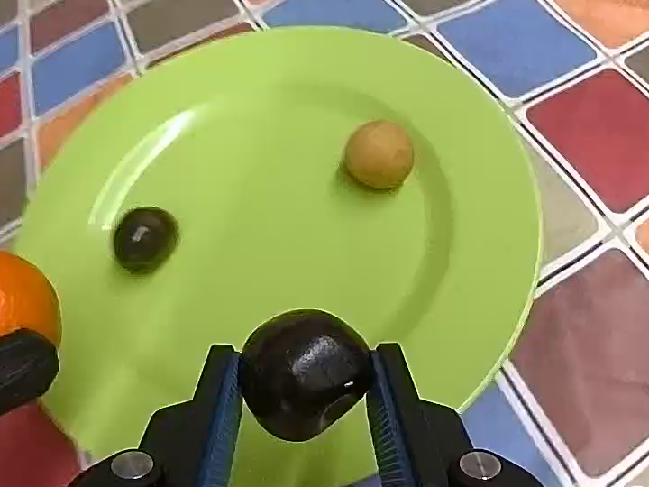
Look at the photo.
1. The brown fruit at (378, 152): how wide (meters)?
Roughly 0.027 m.
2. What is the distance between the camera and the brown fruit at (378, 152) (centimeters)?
Roughly 21.2 cm.
